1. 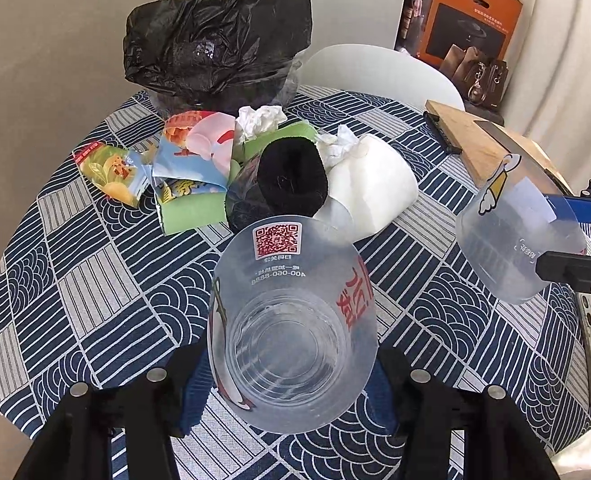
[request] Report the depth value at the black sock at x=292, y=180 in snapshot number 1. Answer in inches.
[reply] 7.3 in.
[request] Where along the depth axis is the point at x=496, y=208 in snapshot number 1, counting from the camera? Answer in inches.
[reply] 4.8 in.
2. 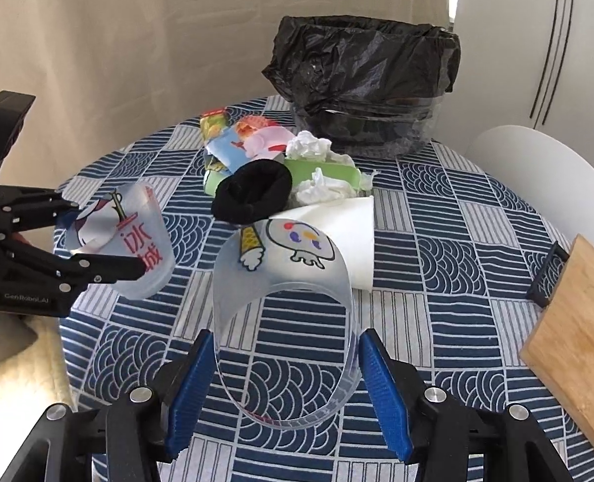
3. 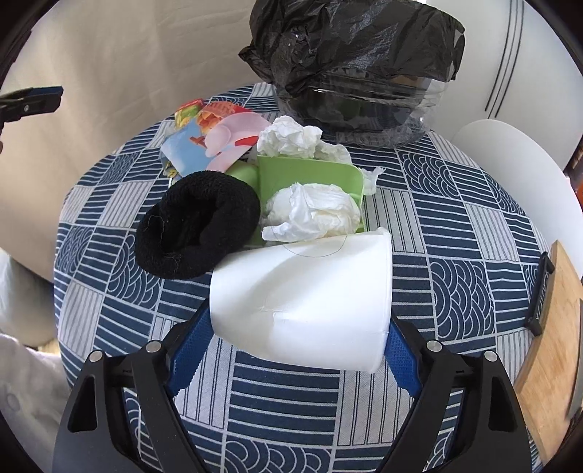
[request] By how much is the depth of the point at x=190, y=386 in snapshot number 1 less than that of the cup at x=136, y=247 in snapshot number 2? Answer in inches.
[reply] 4.6 in.
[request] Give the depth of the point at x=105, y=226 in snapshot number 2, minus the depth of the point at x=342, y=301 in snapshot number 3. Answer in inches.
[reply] 3.2 in.
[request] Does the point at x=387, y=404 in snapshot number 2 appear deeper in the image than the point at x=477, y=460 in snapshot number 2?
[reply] No.
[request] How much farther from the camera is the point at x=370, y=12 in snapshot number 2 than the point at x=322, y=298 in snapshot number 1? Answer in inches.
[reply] 26.9 in.
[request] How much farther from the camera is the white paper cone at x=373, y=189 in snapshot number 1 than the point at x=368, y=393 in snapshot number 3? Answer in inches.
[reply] 4.0 in.
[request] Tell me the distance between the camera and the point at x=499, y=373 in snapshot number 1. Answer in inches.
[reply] 6.8 in.
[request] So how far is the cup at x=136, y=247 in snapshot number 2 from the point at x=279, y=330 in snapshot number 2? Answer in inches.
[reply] 5.1 in.
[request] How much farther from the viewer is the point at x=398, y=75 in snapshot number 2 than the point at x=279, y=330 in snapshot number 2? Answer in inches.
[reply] 1.6 in.
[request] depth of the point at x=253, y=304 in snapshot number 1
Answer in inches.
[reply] 3.4 in.
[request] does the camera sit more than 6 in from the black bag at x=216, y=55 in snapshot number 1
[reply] Yes.
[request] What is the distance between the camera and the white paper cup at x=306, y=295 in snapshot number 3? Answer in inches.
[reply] 3.9 in.
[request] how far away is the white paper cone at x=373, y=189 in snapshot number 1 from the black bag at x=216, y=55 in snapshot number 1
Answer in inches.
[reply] 8.2 in.
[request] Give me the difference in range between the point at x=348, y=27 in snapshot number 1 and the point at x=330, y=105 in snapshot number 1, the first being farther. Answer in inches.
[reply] 24.8 in.
